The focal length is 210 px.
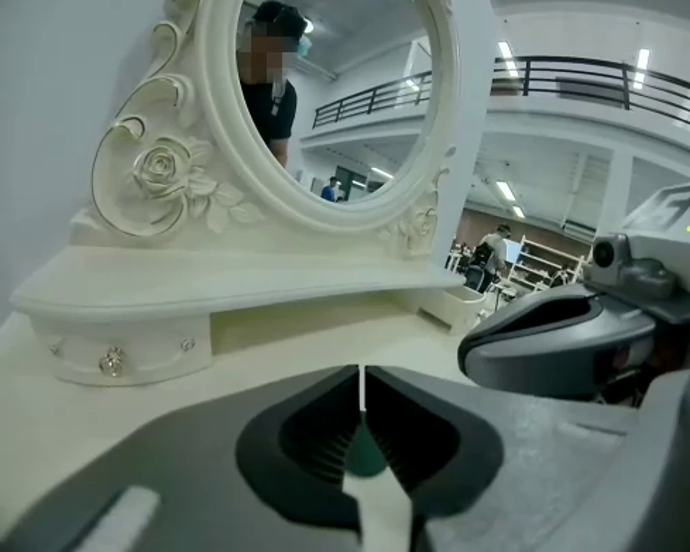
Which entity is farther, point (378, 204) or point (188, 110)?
point (378, 204)

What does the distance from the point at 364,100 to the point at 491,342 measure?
499.8 centimetres

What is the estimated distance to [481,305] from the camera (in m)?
0.42

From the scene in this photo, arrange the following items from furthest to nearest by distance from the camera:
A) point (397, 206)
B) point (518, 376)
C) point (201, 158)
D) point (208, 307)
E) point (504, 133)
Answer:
point (504, 133) > point (397, 206) > point (201, 158) > point (208, 307) > point (518, 376)

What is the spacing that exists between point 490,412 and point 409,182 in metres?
0.45

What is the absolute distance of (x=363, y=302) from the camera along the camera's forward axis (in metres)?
0.45

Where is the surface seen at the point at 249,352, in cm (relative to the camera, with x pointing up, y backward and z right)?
(-9.1, -24.0, -11.4)

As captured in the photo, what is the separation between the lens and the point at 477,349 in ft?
0.32

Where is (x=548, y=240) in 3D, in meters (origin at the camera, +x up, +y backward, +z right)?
(0.752, -3.670, 4.657)

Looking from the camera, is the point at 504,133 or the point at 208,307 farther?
the point at 504,133

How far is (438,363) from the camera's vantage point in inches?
11.72

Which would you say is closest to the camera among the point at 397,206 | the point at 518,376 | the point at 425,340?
the point at 518,376

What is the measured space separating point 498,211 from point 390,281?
5270mm

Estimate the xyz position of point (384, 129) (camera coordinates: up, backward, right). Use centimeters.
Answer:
(253.0, -316.1, 65.3)

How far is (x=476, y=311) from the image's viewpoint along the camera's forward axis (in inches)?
15.95

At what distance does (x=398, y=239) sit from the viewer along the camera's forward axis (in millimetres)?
477

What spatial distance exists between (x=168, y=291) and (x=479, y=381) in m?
0.23

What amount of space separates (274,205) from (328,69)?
5.87 m

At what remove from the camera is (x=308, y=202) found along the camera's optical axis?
0.986ft

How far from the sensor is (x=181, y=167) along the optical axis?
7.55 inches

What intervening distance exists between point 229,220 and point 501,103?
3062 mm

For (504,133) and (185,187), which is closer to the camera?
(185,187)

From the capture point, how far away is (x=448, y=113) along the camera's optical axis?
0.40 metres
